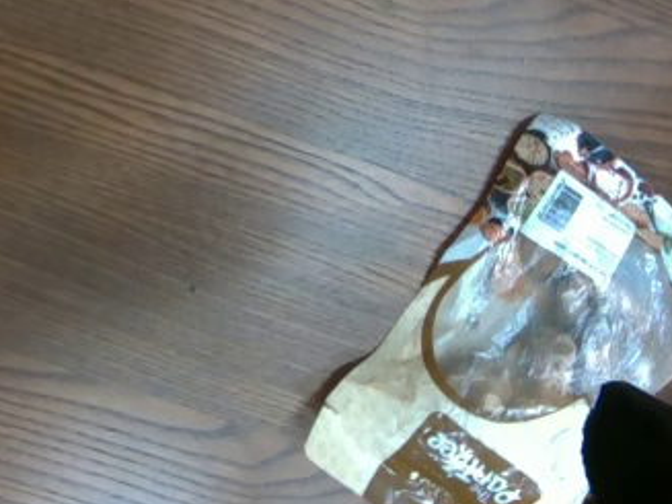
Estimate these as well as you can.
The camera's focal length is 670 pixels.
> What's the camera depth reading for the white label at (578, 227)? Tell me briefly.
Around 34.6 cm.
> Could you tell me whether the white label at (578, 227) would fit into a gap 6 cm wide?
yes
